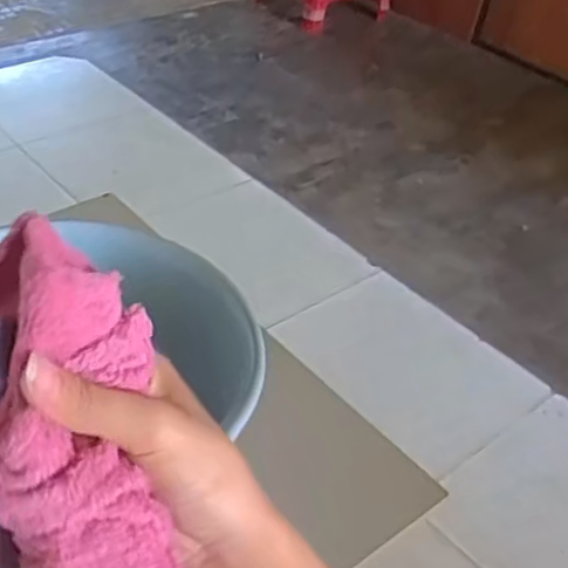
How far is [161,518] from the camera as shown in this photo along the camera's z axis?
25.8 centimetres

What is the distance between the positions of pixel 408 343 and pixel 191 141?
0.697 m

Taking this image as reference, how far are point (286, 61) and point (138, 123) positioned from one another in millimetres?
702

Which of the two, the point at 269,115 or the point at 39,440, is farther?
the point at 269,115

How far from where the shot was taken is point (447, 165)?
6.176ft

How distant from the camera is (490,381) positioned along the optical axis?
134.1 centimetres

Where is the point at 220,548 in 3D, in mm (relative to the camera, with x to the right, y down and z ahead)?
(-24, 98, 280)

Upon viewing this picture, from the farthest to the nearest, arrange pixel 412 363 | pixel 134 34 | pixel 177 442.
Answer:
1. pixel 134 34
2. pixel 412 363
3. pixel 177 442

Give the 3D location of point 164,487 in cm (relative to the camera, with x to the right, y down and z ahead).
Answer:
(-4.3, 7.3, 26.6)

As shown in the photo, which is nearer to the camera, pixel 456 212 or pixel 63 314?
pixel 63 314

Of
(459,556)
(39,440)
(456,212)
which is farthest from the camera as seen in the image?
(456,212)

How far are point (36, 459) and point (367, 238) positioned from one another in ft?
4.772

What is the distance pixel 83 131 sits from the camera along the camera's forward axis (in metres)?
1.805

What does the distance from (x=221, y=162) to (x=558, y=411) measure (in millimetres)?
867

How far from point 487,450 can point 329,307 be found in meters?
0.463

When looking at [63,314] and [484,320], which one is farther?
[484,320]

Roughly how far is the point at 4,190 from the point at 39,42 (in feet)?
3.034

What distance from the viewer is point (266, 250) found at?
1.671m

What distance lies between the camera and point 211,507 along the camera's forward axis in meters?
0.274

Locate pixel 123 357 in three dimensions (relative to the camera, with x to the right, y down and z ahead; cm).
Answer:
(-5.8, 2.7, 26.9)

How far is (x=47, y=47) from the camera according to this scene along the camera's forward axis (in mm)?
2238

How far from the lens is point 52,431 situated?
24.1 centimetres

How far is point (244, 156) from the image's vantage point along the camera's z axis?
1.773 m
